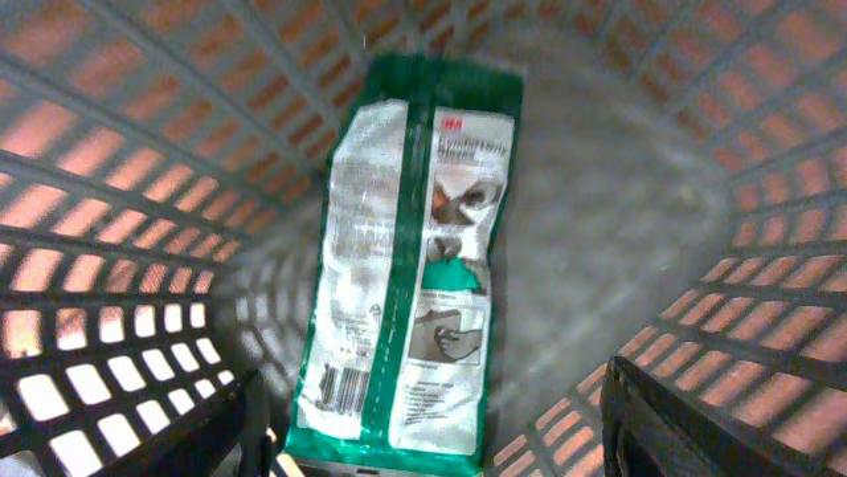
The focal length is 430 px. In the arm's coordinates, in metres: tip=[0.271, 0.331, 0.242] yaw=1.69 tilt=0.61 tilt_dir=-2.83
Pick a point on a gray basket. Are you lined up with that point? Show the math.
Gray basket: pixel (175, 100)
Going straight down, the gripper lands at: (462, 331)
Gap right in the image ≈ -0.124 m
Gap up in the image ≈ 0.110 m
Image right, in the arm's axes = (cos(yaw), sin(yaw)) = (cos(1.69), sin(1.69)) = (-0.119, 0.993)
Image up, in the arm's axes = (-sin(yaw), cos(yaw)) = (-0.993, -0.119)
Move = gap right * image right + gap up * image up = -0.124 * (-0.119, 0.993) + 0.110 * (-0.993, -0.119) = (-0.094, -0.136) m
Target = tip + move = (0.271, 0.331) + (-0.094, -0.136) = (0.177, 0.195) m
Length of the move = sqrt((-0.094)^2 + (-0.136)^2) = 0.165 m
Lined up (within 0.02 m)? 0.165 >= 0.02, so no
